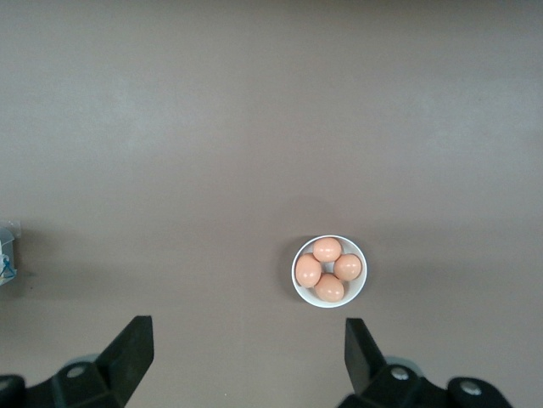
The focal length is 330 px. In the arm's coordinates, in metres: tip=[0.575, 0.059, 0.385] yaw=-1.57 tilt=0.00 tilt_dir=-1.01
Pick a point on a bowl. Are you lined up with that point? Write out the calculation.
Bowl: at (353, 286)
Going straight down, the gripper lands at: (263, 215)
Gap right in the picture ≈ 0.142 m
Gap up in the picture ≈ -0.114 m
Picture right, in the arm's axes = (cos(yaw), sin(yaw)) = (cos(-1.57), sin(-1.57)) = (0.001, -1.000)
Picture up, in the arm's axes = (-sin(yaw), cos(yaw)) = (1.000, 0.001)
Move = gap right * picture right + gap up * picture up = 0.142 * (0.001, -1.000) + (-0.114) * (1.000, 0.001) = (-0.114, -0.142) m
Goal = tip + move = (0.575, 0.059) + (-0.114, -0.142) = (0.461, -0.083) m
Length of the move = sqrt((-0.114)^2 + (-0.142)^2) = 0.182 m
Lined up (within 0.02 m)? 0.182 >= 0.02, so no
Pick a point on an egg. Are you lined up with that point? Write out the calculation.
Egg: at (328, 289)
Going straight down, the gripper lands at: (263, 215)
Gap right in the picture ≈ 0.099 m
Gap up in the picture ≈ -0.110 m
Picture right, in the arm's axes = (cos(yaw), sin(yaw)) = (cos(-1.57), sin(-1.57)) = (0.001, -1.000)
Picture up, in the arm's axes = (-sin(yaw), cos(yaw)) = (1.000, 0.001)
Move = gap right * picture right + gap up * picture up = 0.099 * (0.001, -1.000) + (-0.110) * (1.000, 0.001) = (-0.110, -0.099) m
Goal = tip + move = (0.575, 0.059) + (-0.110, -0.099) = (0.465, -0.040) m
Length of the move = sqrt((-0.110)^2 + (-0.099)^2) = 0.148 m
Lined up (within 0.02 m)? 0.148 >= 0.02, so no
